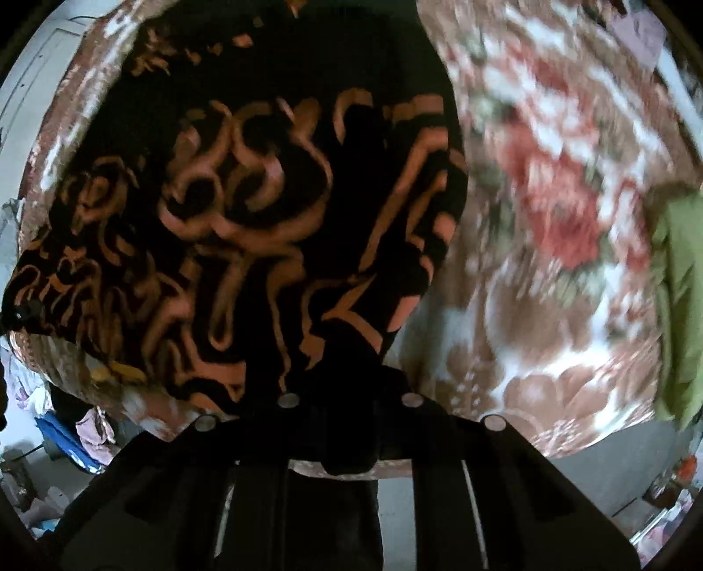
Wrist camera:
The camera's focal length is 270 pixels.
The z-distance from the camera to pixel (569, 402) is 21.7 cm.
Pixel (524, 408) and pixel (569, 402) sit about 7.6 cm from each other.
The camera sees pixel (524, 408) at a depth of 21.9 cm.
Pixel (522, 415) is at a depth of 22.0 cm.
